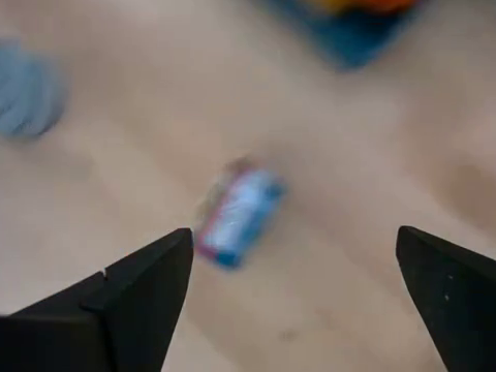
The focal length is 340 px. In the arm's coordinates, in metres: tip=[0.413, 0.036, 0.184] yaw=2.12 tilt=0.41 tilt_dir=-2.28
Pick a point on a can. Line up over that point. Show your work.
Can: pixel (238, 216)
Spot straight below the gripper: (306, 212)
Offset right in the picture ≈ -0.045 m
Offset up in the picture ≈ 0.001 m
Picture right, in the arm's axes = (cos(yaw), sin(yaw)) = (cos(2.12), sin(2.12)) = (-0.522, 0.853)
Picture up, in the arm's axes = (-sin(yaw), cos(yaw)) = (-0.853, -0.522)
Move = offset right × picture right + offset up × picture up = -0.045 × (-0.522, 0.853) + 0.001 × (-0.853, -0.522) = (0.023, -0.039) m
Goal = tip + move = (0.413, 0.036) + (0.023, -0.039) = (0.436, -0.003) m
Distance to move = √(0.023² + (-0.039)²) = 0.045 m
Lined up before the move (within 0.02 m)? 0.045 ≥ 0.02, so no
